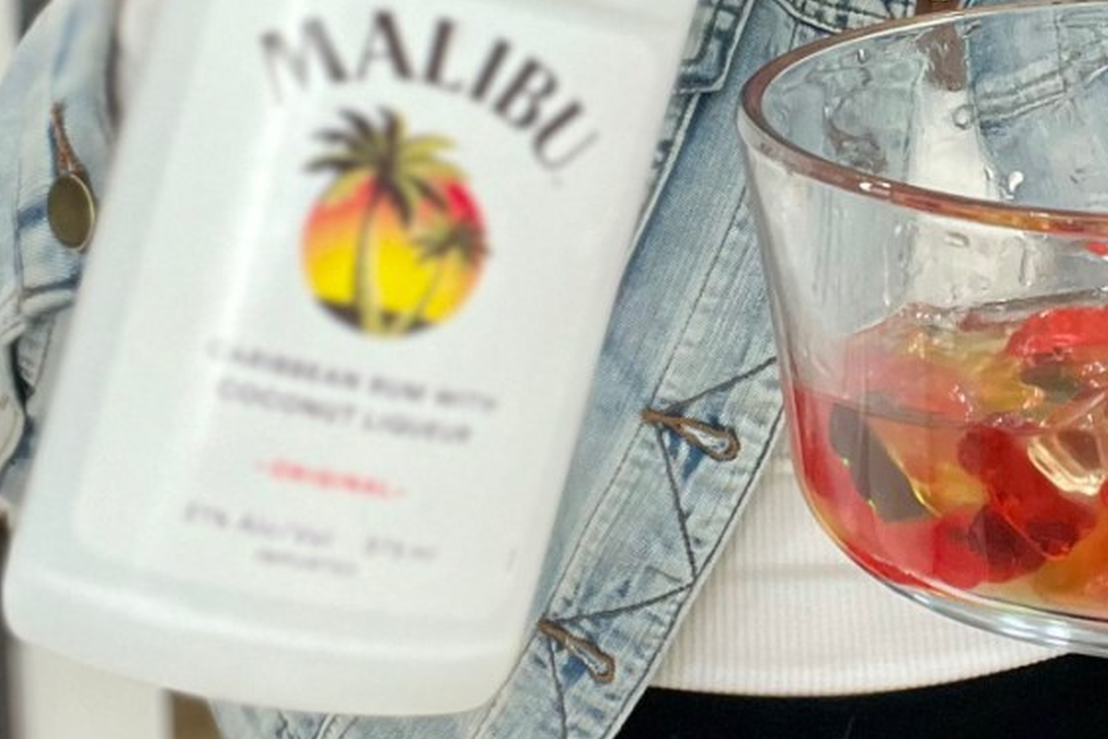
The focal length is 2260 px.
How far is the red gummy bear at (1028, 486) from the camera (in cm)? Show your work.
Edges: (962, 438), (1078, 542)
Actual size ≈ 3.4 cm
Size in pixels = √((1078 - 962)² + (542 - 438)²) = 156 px
Depth = focal length × actual size / size in pixels = 2260 × 3.4 / 156 = 49.3 cm
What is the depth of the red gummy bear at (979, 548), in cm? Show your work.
Edges: (930, 551), (1042, 552)
Actual size ≈ 2.5 cm
Size in pixels = √((1042 - 930)² + (552 - 551)²) = 112 px
Depth = focal length × actual size / size in pixels = 2260 × 2.5 / 112 = 50.4 cm
